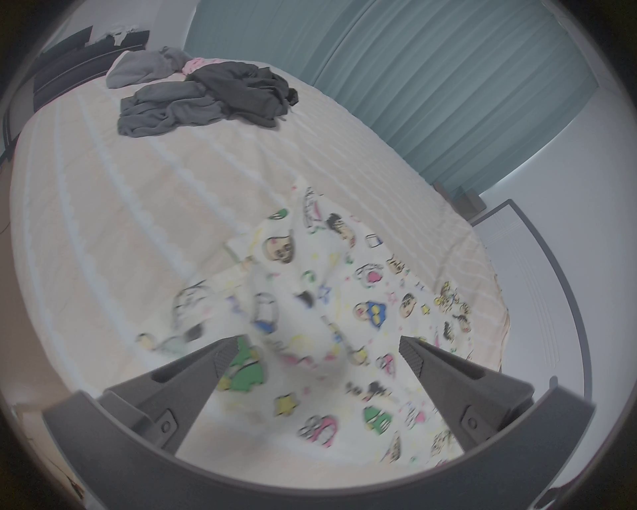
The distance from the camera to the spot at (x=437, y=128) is 38.2 inches.
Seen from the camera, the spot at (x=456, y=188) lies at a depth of 49.2 inches.
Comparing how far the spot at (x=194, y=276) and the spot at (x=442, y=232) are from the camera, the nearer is the spot at (x=194, y=276).
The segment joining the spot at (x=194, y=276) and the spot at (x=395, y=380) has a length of 11.0 inches.
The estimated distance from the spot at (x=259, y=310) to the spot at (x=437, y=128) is 64.5 inches.
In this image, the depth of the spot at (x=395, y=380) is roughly 7.6 inches.
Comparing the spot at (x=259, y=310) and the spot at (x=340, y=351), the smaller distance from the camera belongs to the spot at (x=259, y=310).
